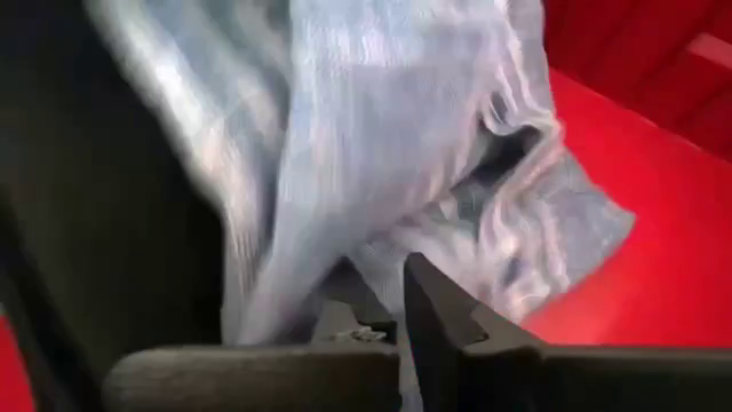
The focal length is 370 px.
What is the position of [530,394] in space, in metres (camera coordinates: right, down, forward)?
(0.018, 0.020, 0.039)

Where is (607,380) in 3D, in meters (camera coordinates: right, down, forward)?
(0.023, 0.016, 0.035)

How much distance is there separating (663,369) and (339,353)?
0.03 meters

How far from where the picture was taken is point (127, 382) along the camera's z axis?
0.117 ft

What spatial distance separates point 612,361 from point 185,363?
0.04 metres

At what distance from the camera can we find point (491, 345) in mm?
58

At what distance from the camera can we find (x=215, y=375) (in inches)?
1.38

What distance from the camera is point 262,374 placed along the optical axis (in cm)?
3.5

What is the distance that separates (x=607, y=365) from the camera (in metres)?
0.03

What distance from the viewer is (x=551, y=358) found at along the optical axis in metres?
0.04

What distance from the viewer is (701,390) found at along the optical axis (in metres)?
0.04

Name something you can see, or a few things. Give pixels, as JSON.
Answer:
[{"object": "mottled blue-grey garment", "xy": [378, 136]}]

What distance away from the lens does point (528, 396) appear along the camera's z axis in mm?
40

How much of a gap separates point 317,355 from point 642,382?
0.101ft
